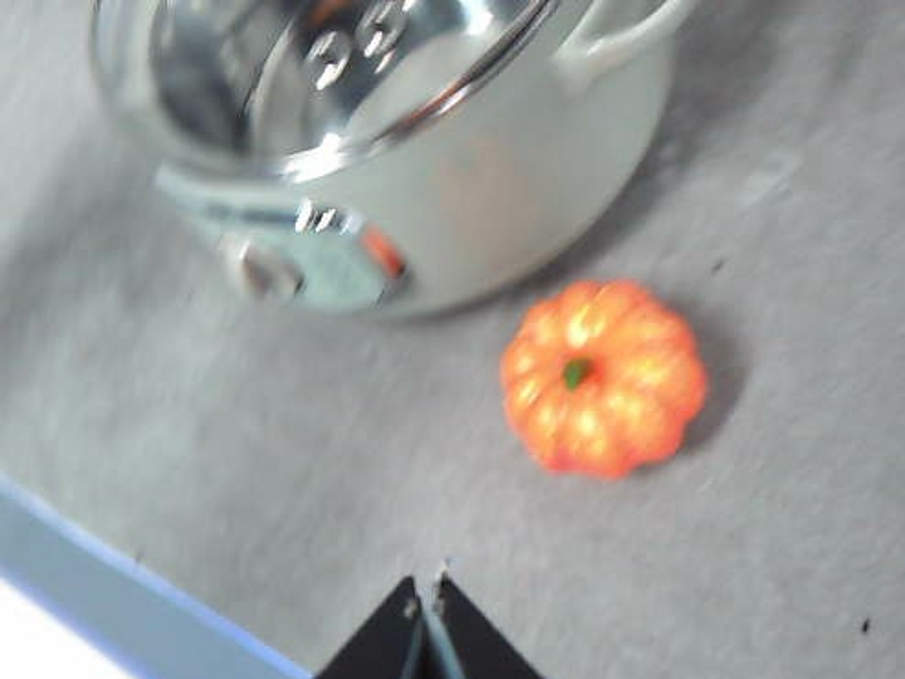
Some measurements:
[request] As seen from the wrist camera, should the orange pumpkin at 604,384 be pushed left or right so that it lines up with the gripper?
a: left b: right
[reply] a
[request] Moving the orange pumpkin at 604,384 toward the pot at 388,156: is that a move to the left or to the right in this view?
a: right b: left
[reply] b
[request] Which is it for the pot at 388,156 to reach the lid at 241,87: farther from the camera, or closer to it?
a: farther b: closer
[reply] a
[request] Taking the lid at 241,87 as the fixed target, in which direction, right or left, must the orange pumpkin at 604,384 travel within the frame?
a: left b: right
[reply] a
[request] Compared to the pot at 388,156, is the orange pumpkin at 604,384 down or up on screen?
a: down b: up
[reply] a
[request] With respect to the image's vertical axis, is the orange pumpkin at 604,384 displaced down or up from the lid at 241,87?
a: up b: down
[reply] b
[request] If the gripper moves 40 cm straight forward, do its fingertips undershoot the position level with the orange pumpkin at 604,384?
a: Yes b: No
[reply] b
